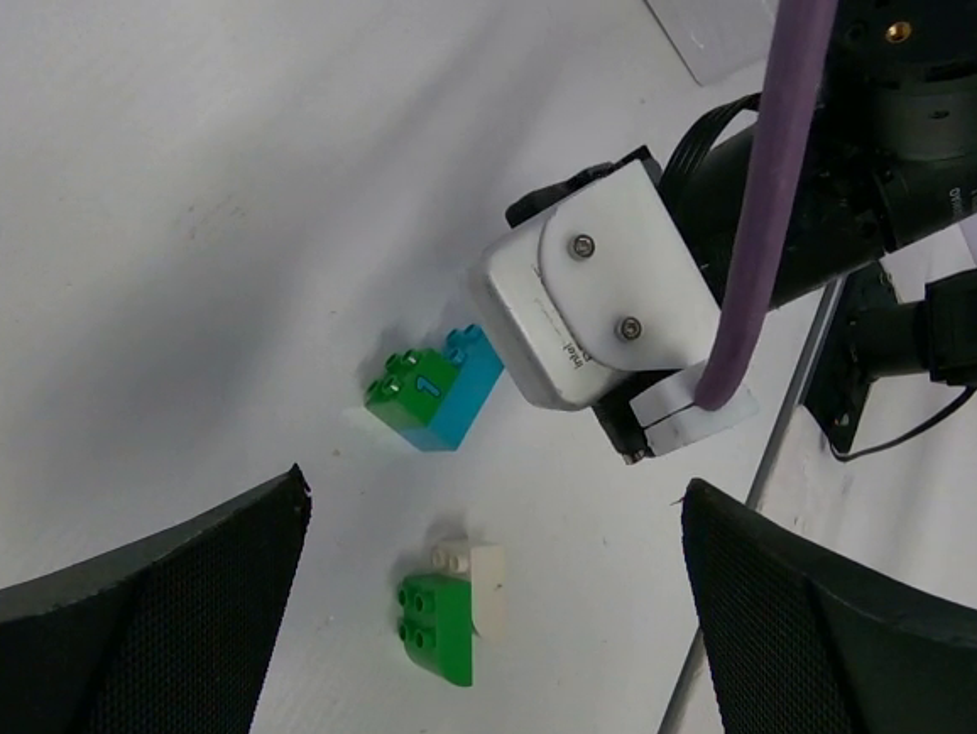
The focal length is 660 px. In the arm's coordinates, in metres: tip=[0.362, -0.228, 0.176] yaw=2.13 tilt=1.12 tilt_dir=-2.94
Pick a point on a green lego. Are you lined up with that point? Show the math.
Green lego: pixel (438, 604)
Going straight down, the gripper lands at: (274, 486)
Offset right in the picture ≈ 0.067 m
Offset up in the picture ≈ -0.050 m
Picture right, in the arm's axes = (cos(yaw), sin(yaw)) = (cos(2.13), sin(2.13)) = (-0.531, 0.848)
Picture up, in the arm's axes = (-sin(yaw), cos(yaw)) = (-0.848, -0.531)
Move = offset right * picture right + offset up * picture up = 0.067 * (-0.531, 0.848) + (-0.050) * (-0.848, -0.531) = (0.007, 0.083) m
Goal = tip + move = (0.362, -0.228) + (0.007, 0.083) = (0.369, -0.145) m
Length of the move = sqrt(0.007^2 + 0.083^2) = 0.083 m
Lined up (within 0.02 m)? 0.083 >= 0.02, so no
